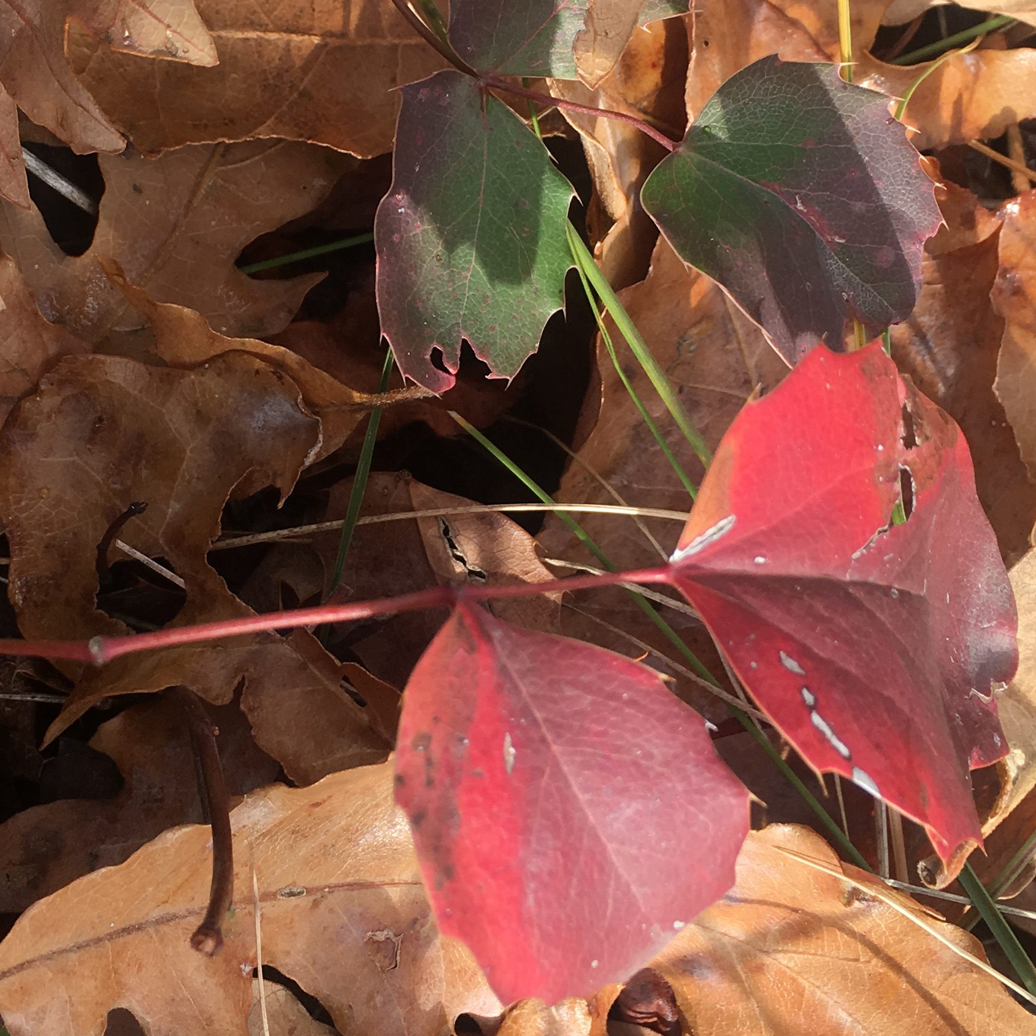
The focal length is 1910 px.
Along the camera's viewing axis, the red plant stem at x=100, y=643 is 0.147 m out.
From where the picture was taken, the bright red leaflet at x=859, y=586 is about 0.158 m away.
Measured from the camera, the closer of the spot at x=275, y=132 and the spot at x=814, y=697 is the spot at x=814, y=697.
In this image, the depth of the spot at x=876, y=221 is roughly 0.186 m.
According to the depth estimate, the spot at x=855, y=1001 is 0.184 m from the camera.
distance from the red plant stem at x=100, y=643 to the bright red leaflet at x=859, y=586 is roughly 0.062 m
